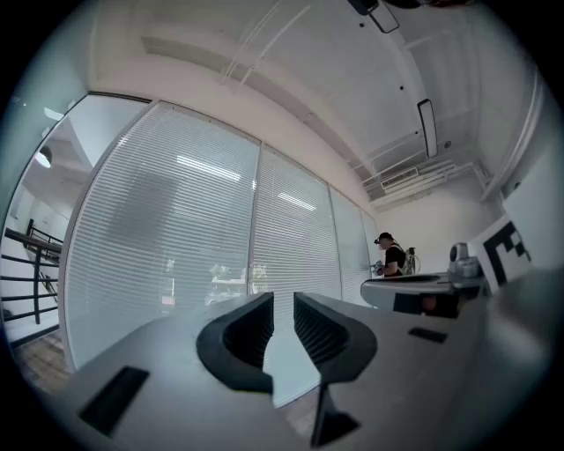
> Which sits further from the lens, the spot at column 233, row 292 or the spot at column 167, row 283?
the spot at column 233, row 292
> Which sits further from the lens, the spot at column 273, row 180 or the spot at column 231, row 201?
the spot at column 273, row 180
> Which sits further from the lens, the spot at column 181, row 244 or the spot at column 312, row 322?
the spot at column 181, row 244
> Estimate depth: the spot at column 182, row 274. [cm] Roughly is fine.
approx. 62 centimeters
